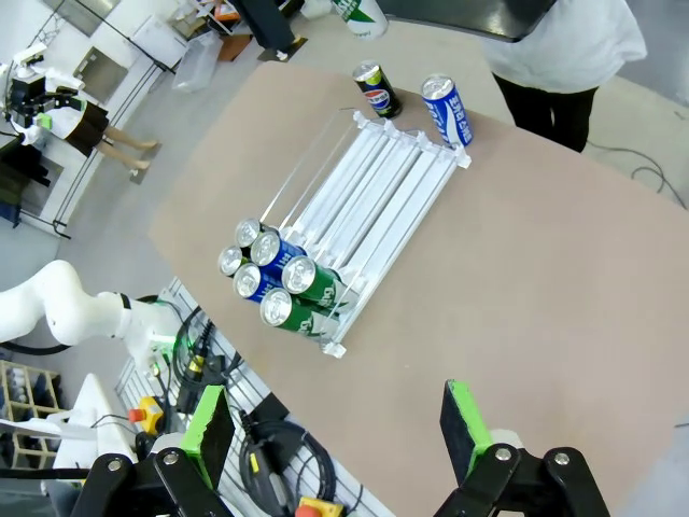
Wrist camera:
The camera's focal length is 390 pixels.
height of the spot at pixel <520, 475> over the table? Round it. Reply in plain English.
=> Its height is 43 cm.
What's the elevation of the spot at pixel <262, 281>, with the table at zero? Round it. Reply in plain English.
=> Its height is 14 cm.
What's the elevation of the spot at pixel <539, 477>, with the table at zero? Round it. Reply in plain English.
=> Its height is 43 cm.
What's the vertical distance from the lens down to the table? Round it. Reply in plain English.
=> The camera is at 54 cm.
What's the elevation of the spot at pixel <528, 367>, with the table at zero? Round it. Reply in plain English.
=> Its height is 0 cm.
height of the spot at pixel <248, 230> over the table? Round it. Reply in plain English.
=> It's 13 cm up.
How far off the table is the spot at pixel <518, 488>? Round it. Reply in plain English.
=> Its height is 43 cm.
